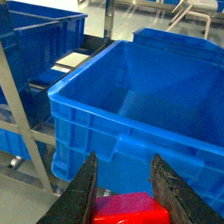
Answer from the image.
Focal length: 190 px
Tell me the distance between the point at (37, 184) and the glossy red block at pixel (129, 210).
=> approx 812 millimetres
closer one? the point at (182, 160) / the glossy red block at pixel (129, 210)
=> Looks like the glossy red block at pixel (129, 210).
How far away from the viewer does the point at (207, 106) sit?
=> Its depth is about 566 millimetres.
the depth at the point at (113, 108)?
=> Roughly 561 millimetres.
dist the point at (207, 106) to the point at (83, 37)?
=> approx 745 millimetres
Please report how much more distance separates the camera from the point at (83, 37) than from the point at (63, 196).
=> Around 955 millimetres deeper.
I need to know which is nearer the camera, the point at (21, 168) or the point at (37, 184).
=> It looks like the point at (37, 184) is nearer.
